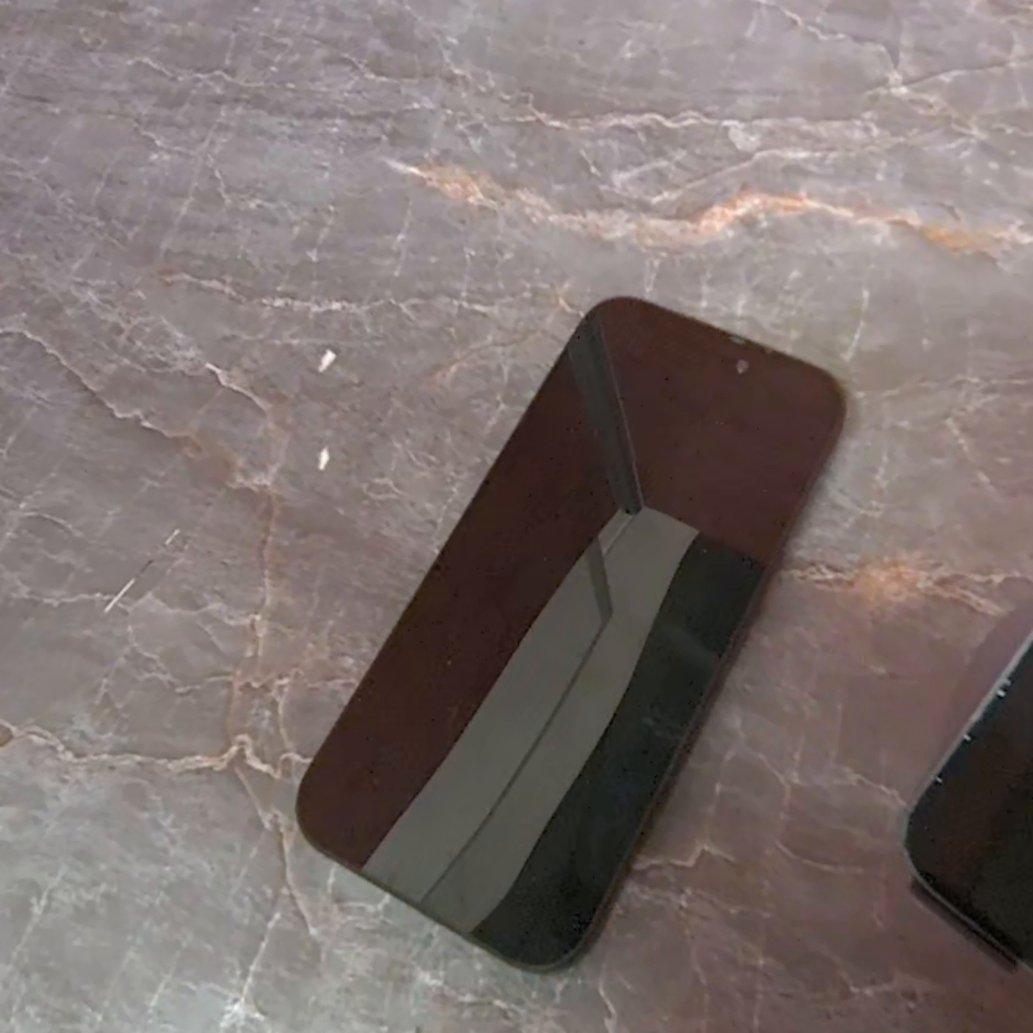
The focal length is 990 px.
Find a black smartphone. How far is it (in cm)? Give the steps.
Pixel: (499, 754)
Opposite edges: (418, 907), (735, 338)
Apparent size = √((735 - 418)² + (907 - 338)²) = 651 px
Real size ≈ 14.6 cm
Distance from the camera = focal length · real size / apparent size = 990 · 14.6 / 651 = 22.2 cm
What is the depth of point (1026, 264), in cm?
26.1
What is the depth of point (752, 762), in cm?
21.6
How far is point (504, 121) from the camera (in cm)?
29.3
